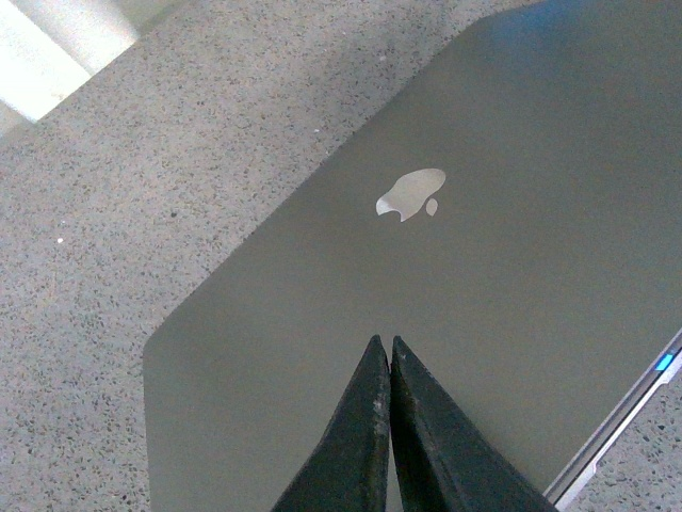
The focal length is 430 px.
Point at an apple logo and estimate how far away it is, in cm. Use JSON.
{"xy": [410, 194], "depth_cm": 25.1}
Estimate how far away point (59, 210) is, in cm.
30.9
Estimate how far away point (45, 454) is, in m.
0.244
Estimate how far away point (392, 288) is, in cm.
22.7
